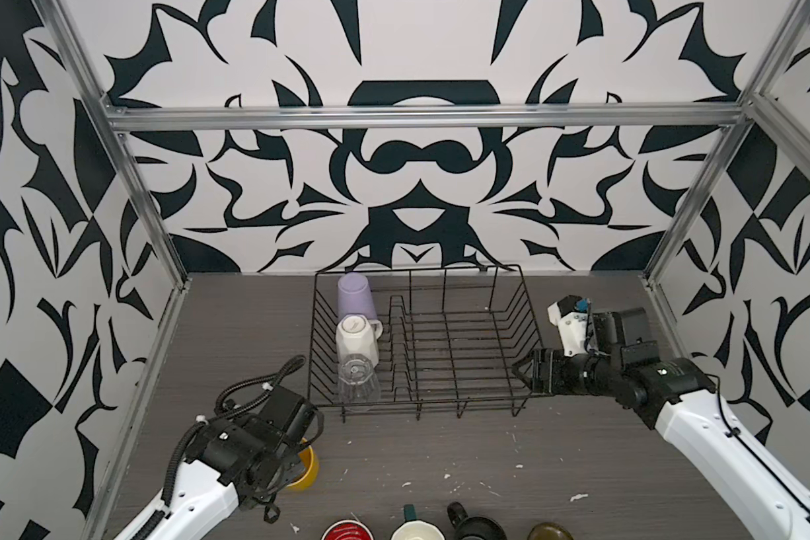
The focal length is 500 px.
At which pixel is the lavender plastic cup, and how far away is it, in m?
(355, 290), 0.996 m
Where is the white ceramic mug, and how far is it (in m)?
(354, 333), 0.951 m
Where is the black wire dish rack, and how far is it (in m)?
(452, 340), 1.080 m
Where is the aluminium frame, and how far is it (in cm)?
(735, 116), 94.6 cm
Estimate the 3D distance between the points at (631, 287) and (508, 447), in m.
0.57
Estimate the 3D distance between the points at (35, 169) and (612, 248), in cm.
117.5
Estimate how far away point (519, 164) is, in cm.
106.1
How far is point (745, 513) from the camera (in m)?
0.47
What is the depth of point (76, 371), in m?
0.90
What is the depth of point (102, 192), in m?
0.99
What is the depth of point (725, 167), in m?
1.02
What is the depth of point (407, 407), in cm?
97.5
